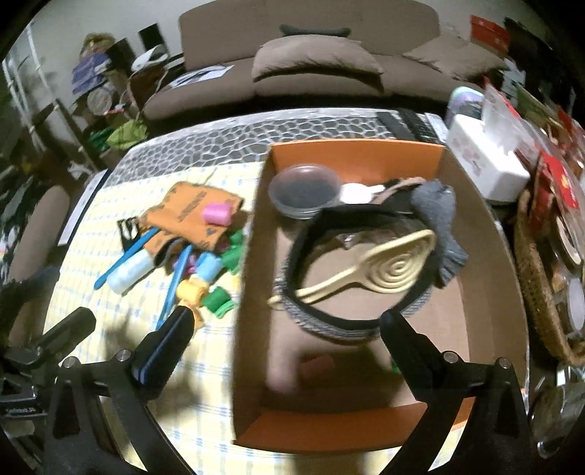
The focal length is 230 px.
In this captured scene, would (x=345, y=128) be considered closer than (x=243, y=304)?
No

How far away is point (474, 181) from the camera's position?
282 mm

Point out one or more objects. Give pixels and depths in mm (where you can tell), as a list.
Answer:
- orange box [252, 256]: 190 mm
- black band [329, 318]
- cream swirly paddle [388, 272]: 213 mm

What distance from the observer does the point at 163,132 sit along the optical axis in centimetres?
97.0

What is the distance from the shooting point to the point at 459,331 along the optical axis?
0.191 m

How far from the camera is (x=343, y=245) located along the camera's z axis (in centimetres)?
27.3

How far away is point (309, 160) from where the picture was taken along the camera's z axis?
0.269 m

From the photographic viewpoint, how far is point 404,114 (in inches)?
16.79

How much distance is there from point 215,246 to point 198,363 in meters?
0.139

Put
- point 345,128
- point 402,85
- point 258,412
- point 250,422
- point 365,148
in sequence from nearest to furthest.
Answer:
point 250,422, point 258,412, point 365,148, point 345,128, point 402,85

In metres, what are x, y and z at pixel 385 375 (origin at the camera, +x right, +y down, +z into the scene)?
(0.101, 0.136, 0.185)

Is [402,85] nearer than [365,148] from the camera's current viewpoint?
No

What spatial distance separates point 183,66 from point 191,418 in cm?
175.8

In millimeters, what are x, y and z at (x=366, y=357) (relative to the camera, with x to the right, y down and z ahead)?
(81, 117, 200)

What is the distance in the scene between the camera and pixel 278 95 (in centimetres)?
80.8

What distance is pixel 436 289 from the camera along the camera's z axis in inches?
8.77

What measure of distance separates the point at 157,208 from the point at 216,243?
0.107m

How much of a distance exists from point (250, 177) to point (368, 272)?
0.814 ft
